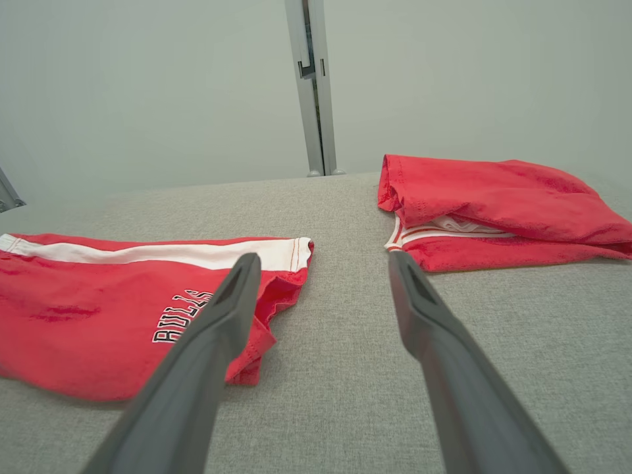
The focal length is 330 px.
<question>Of point (406, 79) and point (614, 389), which one is farther from the camera?</question>
<answer>Point (406, 79).</answer>
<question>What distance separates point (87, 126) from the camera?</question>
<answer>~88 cm.</answer>
<question>Judging from the image, how far is point (461, 22) from point (87, 126)?</question>
<answer>~97 cm.</answer>
<question>Report the depth value at point (461, 22).</question>
<answer>~67 cm.</answer>
<question>How far away from the viewer does point (70, 429) sit?</question>
<answer>~22 cm.</answer>
<question>What's the straight distance from point (614, 389) over to point (51, 47)?</question>
<answer>~116 cm.</answer>
<question>How far is point (51, 47) from me, looking through this camera?</question>
<answer>~77 cm.</answer>
<question>Depth to point (486, 171), please.</question>
<answer>~38 cm.</answer>
